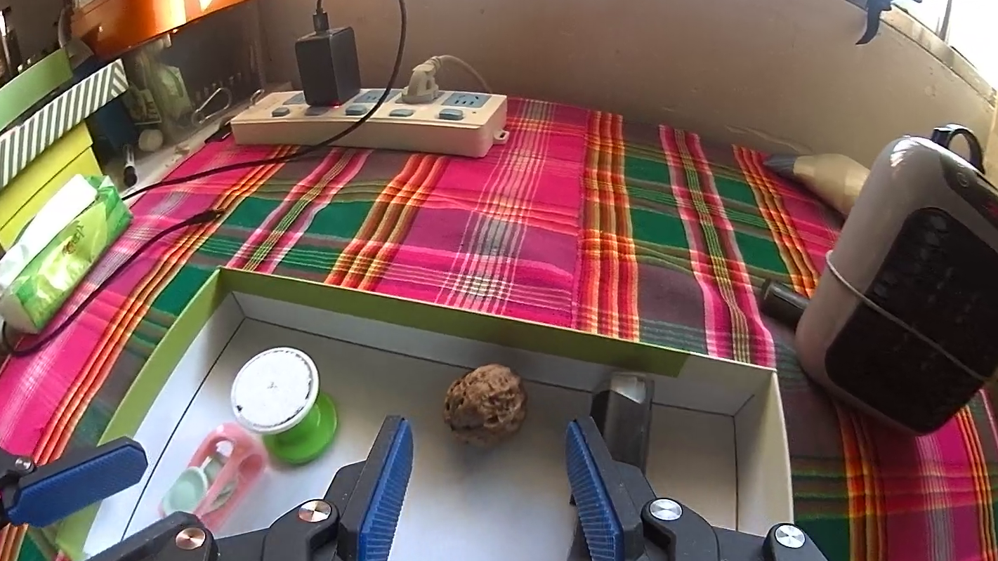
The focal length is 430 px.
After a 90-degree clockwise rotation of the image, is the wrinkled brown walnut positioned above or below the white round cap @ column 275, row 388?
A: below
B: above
A
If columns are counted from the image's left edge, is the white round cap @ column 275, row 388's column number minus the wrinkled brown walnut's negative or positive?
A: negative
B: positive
A
